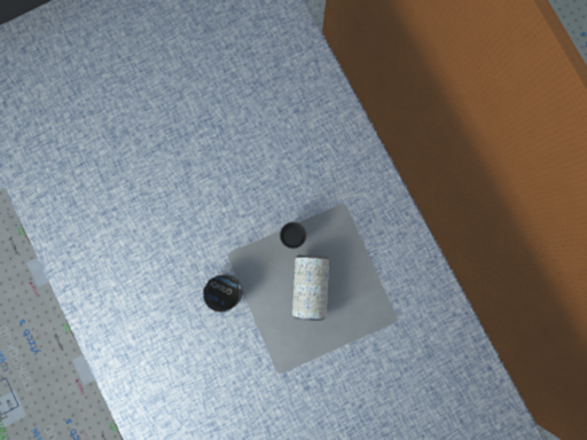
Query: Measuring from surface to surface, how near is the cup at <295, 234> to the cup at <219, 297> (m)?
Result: 0.11
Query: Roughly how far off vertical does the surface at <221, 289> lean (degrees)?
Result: 90
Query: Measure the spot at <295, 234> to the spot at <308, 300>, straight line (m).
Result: 0.15
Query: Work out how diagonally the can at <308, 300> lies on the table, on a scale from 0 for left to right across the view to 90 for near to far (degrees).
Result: 87
